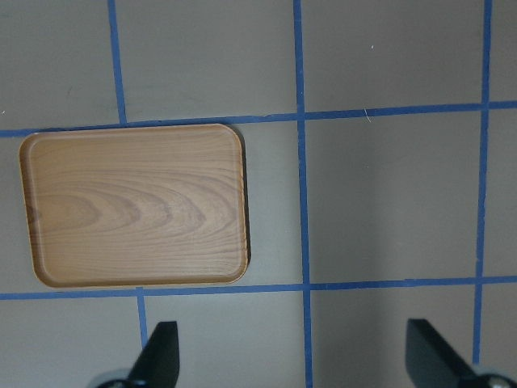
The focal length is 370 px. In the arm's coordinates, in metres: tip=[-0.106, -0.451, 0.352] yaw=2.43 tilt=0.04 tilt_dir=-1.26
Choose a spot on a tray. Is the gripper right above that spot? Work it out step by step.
Tray: pixel (137, 205)
Spot straight below the gripper: (279, 211)
Gap right in the image ≈ -0.200 m
Gap up in the image ≈ 0.011 m
Image right, in the arm's axes = (cos(yaw), sin(yaw)) = (cos(2.43), sin(2.43)) = (-0.757, 0.653)
Image up, in the arm's axes = (-sin(yaw), cos(yaw)) = (-0.653, -0.757)
Move = gap right * image right + gap up * image up = -0.200 * (-0.757, 0.653) + 0.011 * (-0.653, -0.757) = (0.144, -0.139) m
New position = tip + move = (-0.106, -0.451) + (0.144, -0.139) = (0.038, -0.590) m
Length of the move = sqrt(0.144^2 + (-0.139)^2) = 0.200 m
Lined up (within 0.02 m)? 0.200 >= 0.02, so no
